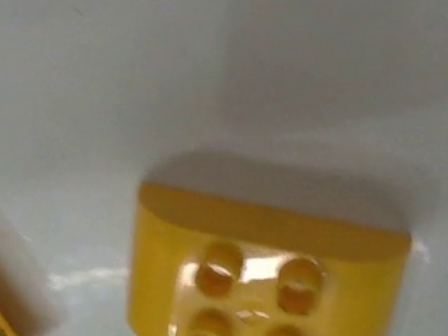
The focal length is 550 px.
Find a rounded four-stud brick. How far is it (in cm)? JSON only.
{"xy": [270, 287], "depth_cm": 11.2}
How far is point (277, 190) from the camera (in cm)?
12.6
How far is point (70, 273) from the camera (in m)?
0.139
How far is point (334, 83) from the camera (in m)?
0.117
